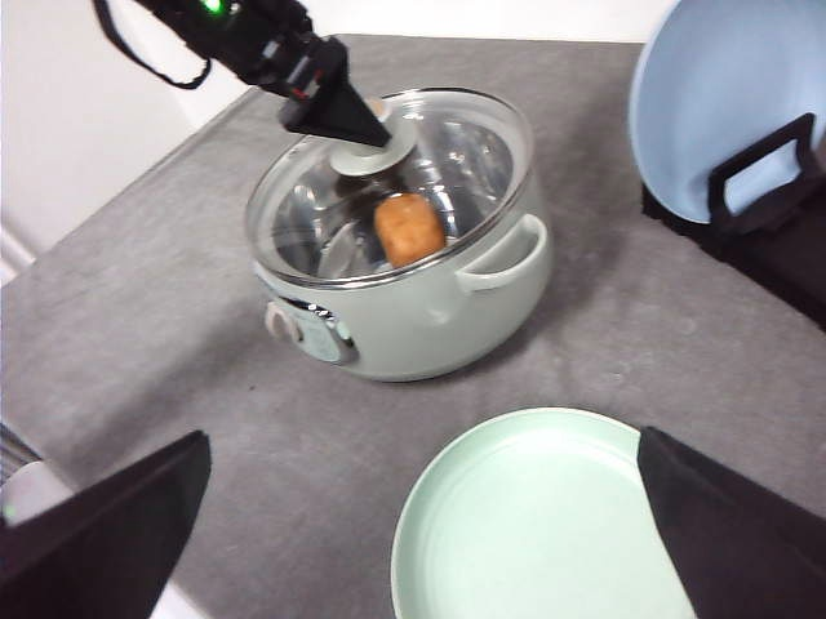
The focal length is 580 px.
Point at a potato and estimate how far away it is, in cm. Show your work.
Position in the image: (409, 230)
Endpoints: (380, 238), (437, 215)
Apparent span = √((437 - 380)² + (238 - 215)²) = 61 px
Real span ≈ 5.3 cm
Distance = focal length × real span / apparent span = 580 × 5.3 / 61 = 50.4 cm
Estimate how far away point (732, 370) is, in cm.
42.8
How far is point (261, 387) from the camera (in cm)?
54.5
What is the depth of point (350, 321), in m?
0.423
